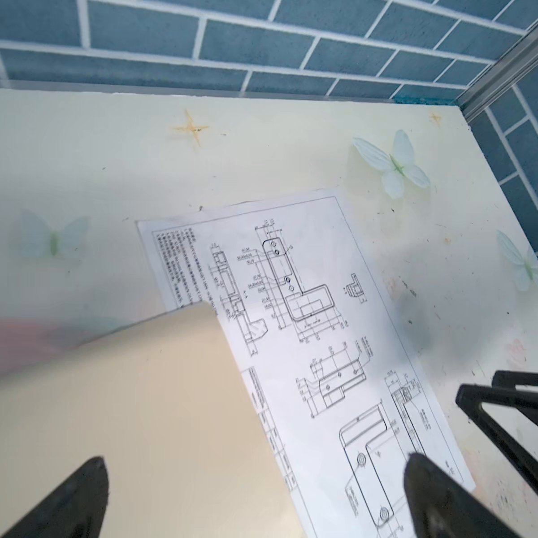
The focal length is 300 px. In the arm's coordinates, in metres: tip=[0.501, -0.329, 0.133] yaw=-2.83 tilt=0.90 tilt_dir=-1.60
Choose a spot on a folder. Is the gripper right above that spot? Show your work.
Folder: pixel (69, 420)
Spot straight below the gripper: (182, 439)
Gap right in the picture ≈ -0.066 m
Gap up in the picture ≈ 0.012 m
Picture right, in the arm's axes = (cos(yaw), sin(yaw)) = (cos(-2.83), sin(-2.83)) = (-0.952, -0.307)
Picture up, in the arm's axes = (-sin(yaw), cos(yaw)) = (0.307, -0.952)
Move = gap right × picture right + gap up × picture up = -0.066 × (-0.952, -0.307) + 0.012 × (0.307, -0.952) = (0.067, 0.009) m
Target = tip + move = (0.501, -0.329) + (0.067, 0.009) = (0.568, -0.320) m
Length of the move = √(0.067² + 0.009²) = 0.068 m
Lined up (within 0.02 m)? 0.068 ≥ 0.02, so no
